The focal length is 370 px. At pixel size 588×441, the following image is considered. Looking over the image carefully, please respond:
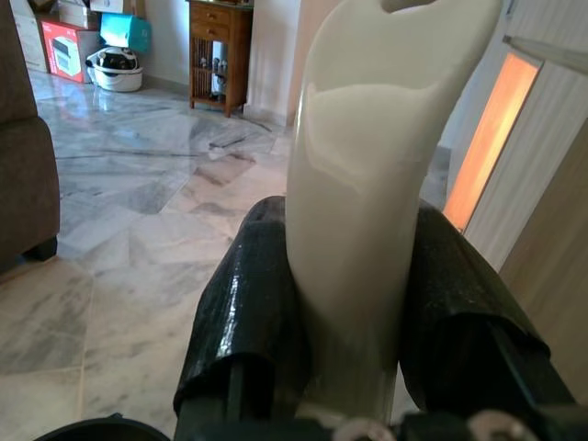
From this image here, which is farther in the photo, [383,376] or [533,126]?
[533,126]

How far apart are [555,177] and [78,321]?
111.1 centimetres

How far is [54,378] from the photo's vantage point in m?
0.85

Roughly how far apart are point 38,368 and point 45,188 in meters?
0.46

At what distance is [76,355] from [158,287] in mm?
277

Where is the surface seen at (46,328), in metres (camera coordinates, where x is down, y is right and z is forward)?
(0.285, -0.635, 0.951)

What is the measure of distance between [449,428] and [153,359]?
97.6 cm

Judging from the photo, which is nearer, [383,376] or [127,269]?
[383,376]

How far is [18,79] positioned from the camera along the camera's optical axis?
870 mm

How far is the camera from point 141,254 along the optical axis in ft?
4.03

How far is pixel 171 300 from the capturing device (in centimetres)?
107.9

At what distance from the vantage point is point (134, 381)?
865 mm

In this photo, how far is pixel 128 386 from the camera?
0.86 meters

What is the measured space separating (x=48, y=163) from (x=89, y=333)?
0.46 m

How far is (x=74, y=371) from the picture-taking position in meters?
0.87

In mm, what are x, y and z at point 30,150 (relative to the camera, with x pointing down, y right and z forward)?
(-165, -652, 918)

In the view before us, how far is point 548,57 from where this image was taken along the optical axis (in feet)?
2.94

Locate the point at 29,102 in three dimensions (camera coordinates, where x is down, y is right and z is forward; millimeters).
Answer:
(-279, -646, 907)

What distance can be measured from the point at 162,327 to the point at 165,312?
2.06 inches

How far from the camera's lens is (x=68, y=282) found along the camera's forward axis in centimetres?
108.7

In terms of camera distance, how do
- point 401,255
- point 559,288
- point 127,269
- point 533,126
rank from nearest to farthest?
point 401,255
point 559,288
point 533,126
point 127,269

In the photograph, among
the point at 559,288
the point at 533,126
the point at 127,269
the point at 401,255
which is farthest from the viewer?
the point at 127,269

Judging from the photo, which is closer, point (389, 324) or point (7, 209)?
point (389, 324)
